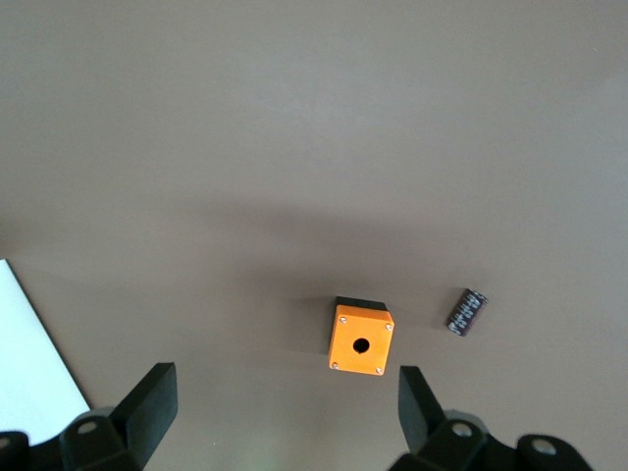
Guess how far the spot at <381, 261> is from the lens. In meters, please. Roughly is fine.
0.53 m
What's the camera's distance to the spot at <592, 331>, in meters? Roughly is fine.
0.55 m
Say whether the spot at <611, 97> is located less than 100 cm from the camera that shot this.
yep
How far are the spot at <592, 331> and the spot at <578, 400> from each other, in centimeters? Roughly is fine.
12 cm
